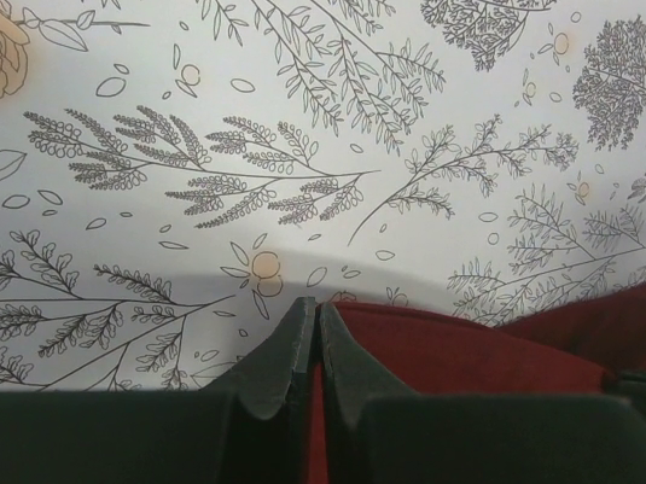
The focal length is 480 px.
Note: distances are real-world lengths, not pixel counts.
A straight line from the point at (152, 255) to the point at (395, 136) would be 9.8 cm long.
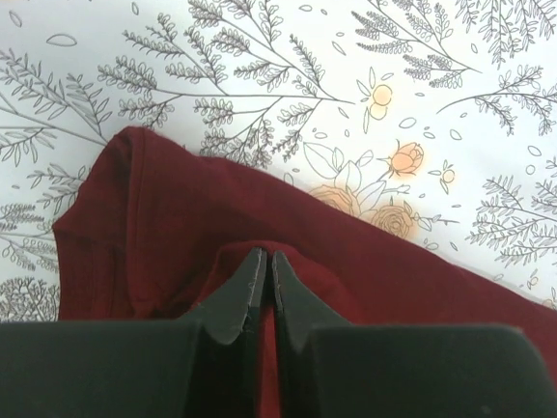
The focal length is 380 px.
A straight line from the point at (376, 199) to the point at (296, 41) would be 9.4 cm long.
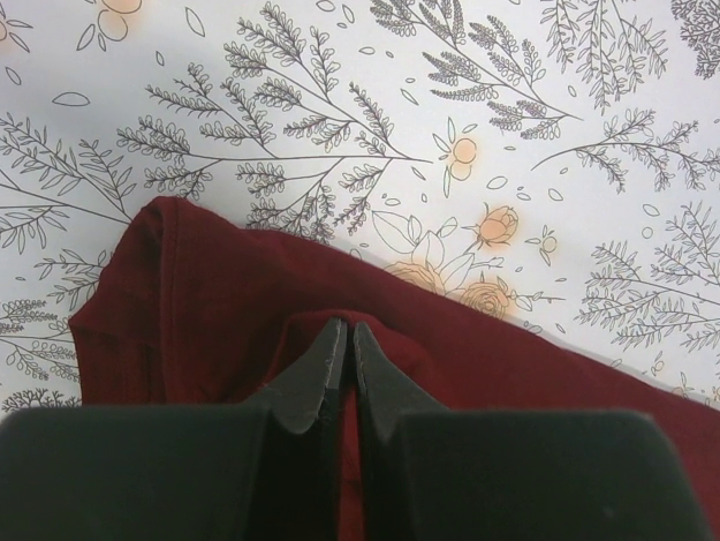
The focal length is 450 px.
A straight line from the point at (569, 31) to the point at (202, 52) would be 14.8 cm long.
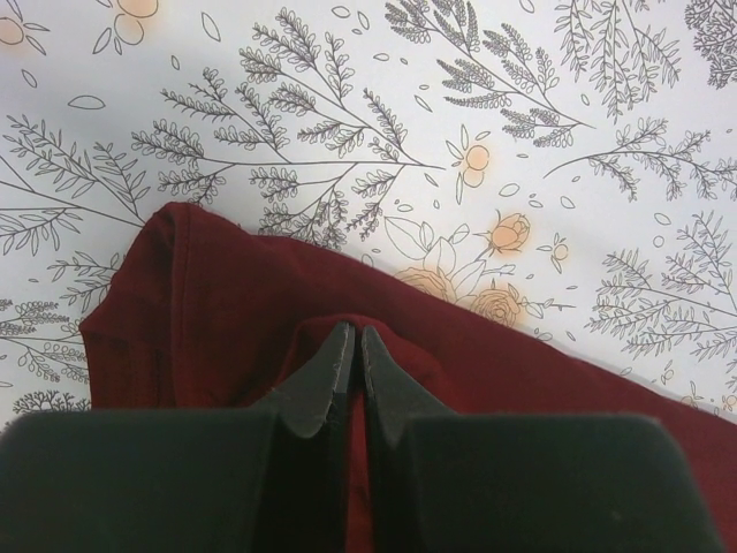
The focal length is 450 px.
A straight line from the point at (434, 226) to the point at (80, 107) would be 14.1 cm long.
